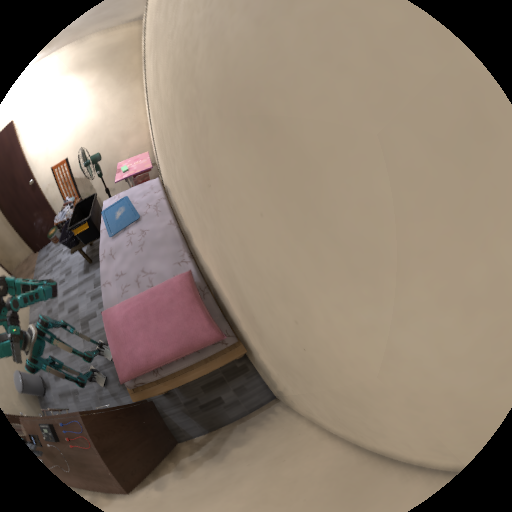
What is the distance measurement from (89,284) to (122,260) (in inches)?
39.45

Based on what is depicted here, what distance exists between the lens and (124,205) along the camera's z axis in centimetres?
129.2

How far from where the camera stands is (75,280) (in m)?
1.32

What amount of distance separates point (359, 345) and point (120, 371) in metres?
0.95

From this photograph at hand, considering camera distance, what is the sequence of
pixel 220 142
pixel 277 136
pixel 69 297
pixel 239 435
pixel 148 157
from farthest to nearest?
pixel 148 157
pixel 69 297
pixel 239 435
pixel 220 142
pixel 277 136

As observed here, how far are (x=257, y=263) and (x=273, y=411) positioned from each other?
3.486 feet

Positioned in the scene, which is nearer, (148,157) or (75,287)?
(75,287)

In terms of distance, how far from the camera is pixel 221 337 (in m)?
0.75

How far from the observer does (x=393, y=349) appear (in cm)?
10.4

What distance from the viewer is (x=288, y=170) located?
14.0cm

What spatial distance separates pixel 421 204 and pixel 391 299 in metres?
0.07

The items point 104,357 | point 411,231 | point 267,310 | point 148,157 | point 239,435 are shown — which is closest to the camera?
point 411,231

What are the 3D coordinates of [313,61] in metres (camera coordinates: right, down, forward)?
(0.037, -0.127, 0.062)

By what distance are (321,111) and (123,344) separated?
0.97 m

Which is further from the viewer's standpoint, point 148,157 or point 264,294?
point 148,157

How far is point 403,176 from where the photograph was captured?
6.4cm

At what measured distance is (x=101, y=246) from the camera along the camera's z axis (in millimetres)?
1032

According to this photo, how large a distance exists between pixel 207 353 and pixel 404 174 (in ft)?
3.08

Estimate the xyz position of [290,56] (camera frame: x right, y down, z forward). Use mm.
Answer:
(25, -146, 70)

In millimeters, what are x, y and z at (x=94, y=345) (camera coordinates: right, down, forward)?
(-1479, 820, 1016)

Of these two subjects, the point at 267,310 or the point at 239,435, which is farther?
the point at 239,435

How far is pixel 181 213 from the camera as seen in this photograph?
41.32 inches

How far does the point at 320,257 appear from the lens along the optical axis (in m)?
0.15
